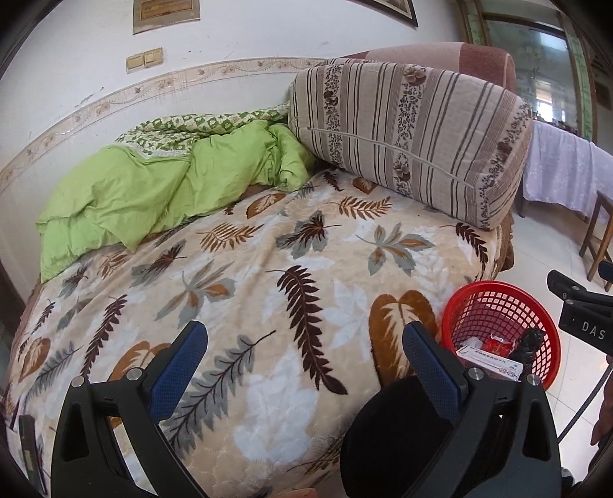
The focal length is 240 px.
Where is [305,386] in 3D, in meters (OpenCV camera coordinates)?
(0.000, 0.142, 0.226)

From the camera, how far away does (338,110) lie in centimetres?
59.8

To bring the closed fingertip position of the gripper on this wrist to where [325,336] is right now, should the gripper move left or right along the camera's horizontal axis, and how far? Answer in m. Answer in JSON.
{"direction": "right", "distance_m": 0.024}

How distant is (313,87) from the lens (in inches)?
23.99

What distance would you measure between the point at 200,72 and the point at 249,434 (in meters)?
1.204

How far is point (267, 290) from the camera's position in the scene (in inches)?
14.21

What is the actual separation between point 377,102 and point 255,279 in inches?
20.47

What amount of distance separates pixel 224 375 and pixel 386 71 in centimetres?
69.3

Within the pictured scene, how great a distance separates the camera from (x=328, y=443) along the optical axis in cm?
18.7

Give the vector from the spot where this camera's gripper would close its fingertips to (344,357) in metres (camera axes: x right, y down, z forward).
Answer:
(0.045, 0.083, 0.118)

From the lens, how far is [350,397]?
0.218 m

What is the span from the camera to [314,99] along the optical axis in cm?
63.5

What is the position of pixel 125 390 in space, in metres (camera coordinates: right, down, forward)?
(-0.059, 0.044, 0.050)

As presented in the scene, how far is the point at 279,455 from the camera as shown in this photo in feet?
0.559

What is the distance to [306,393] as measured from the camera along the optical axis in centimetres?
22.0

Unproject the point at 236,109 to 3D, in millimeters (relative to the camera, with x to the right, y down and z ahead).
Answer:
(-321, -678, 911)

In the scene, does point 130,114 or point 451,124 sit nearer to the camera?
point 451,124

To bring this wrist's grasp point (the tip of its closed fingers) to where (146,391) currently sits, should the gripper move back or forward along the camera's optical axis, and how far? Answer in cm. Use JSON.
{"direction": "back", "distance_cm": 7.6}

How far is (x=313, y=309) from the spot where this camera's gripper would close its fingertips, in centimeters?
18.5

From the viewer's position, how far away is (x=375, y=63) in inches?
17.49

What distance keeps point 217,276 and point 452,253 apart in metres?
0.439

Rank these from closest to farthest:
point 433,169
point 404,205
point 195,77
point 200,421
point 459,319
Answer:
point 200,421 < point 459,319 < point 433,169 < point 404,205 < point 195,77

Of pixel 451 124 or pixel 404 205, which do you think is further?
pixel 404 205

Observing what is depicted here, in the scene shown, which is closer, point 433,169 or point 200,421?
point 200,421

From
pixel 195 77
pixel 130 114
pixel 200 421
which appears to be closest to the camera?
pixel 200 421

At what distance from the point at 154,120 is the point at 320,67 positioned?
2.134ft

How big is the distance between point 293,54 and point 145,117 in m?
0.813
